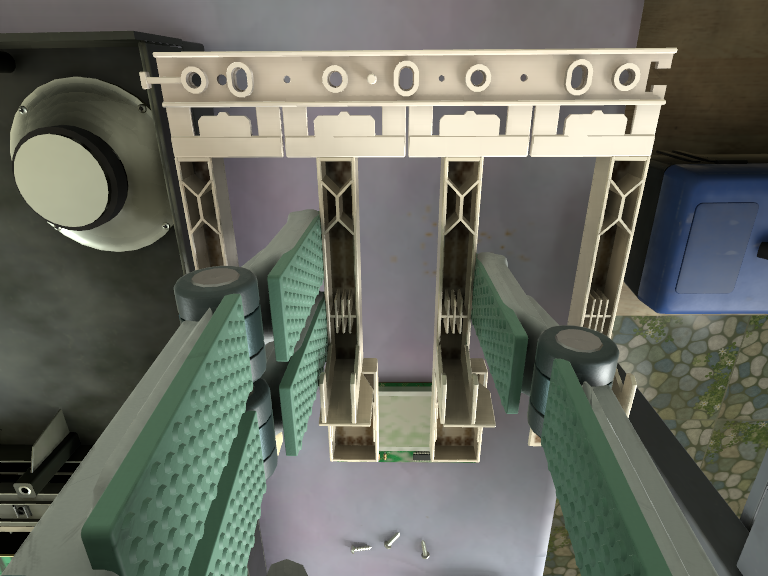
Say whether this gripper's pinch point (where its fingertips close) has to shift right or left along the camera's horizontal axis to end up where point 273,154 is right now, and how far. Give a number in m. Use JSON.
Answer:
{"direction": "left", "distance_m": 0.044}

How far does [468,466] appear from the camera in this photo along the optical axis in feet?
1.263

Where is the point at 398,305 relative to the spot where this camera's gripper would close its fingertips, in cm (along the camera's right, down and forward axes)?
(0.5, 0.5, 15.3)

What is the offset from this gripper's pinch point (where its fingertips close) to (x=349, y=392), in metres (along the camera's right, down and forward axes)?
(-0.019, 0.035, 0.018)

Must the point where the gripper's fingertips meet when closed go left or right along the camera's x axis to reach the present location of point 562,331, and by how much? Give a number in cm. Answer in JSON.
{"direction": "right", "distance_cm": 4.2}

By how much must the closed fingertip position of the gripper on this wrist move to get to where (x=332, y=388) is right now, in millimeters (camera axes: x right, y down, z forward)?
(-26, 34, 20)

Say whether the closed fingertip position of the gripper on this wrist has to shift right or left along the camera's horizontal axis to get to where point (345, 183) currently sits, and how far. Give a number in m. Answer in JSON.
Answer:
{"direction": "left", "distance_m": 0.020}

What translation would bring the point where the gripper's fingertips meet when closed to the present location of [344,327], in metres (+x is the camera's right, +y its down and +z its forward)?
(-0.021, 0.009, 0.019)

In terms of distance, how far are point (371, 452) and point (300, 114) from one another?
0.153 meters

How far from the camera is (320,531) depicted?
0.419 meters

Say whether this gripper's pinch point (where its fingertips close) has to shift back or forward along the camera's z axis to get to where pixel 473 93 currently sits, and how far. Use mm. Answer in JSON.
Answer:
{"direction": "back", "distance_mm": 18}

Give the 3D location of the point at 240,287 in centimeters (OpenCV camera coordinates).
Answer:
(-3.4, 0.0, 11.5)

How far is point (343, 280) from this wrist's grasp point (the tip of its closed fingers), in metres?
0.032

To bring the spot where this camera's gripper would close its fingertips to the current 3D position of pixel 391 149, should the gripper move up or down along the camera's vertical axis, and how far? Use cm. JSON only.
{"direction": "up", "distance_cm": 5.5}

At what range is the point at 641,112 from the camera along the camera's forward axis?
6.26 inches

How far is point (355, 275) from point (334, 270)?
0.048 feet

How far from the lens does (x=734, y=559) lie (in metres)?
0.397

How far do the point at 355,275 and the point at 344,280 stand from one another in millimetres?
14

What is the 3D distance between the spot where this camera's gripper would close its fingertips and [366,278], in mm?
147

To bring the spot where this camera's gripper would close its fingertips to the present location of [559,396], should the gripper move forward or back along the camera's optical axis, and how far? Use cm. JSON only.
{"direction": "back", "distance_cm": 6.3}
